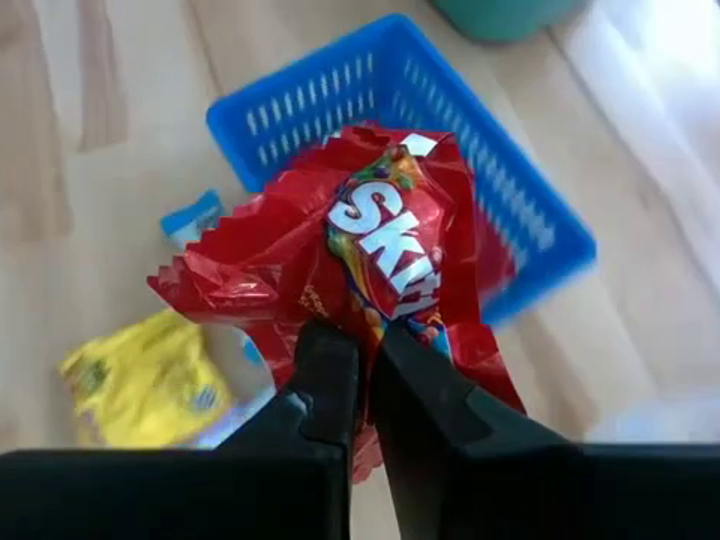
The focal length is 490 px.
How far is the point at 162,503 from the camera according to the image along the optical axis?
35 millimetres

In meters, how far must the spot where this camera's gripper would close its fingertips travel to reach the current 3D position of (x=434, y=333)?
0.015

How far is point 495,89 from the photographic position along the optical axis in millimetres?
301

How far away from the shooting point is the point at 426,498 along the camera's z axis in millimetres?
71

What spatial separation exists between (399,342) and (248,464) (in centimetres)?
6.4

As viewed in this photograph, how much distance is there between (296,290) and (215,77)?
240mm

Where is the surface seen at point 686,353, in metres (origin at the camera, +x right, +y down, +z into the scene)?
(0.164, 0.042, 0.258)

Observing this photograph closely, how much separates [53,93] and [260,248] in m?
0.268

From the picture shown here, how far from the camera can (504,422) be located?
0.065 metres

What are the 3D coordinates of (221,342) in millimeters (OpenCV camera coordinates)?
(-71, 37, 245)

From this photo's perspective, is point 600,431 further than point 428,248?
Yes

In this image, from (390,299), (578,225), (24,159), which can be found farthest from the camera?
(24,159)

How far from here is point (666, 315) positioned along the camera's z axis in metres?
0.263

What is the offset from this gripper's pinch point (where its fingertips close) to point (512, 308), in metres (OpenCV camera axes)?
(0.058, -0.002, 0.090)

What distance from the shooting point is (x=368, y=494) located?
0.229 meters

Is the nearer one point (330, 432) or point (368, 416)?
point (330, 432)

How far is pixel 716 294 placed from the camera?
0.268m

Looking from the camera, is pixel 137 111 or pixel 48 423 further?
pixel 137 111

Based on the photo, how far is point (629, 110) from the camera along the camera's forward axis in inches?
11.88

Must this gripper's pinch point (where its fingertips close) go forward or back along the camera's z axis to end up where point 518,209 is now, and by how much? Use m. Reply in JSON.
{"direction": "forward", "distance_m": 0.125}

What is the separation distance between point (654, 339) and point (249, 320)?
0.233m

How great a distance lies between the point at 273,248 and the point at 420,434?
0.050 meters

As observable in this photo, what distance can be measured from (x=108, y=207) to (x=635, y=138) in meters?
0.306

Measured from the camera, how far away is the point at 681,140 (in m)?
0.297

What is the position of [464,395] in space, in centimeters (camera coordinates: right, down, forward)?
(1.5, 1.8, 7.3)

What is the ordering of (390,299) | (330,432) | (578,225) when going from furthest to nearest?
(578,225) → (390,299) → (330,432)

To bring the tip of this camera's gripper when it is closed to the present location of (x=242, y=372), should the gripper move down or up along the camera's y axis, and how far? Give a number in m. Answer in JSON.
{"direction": "down", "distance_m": 0.034}
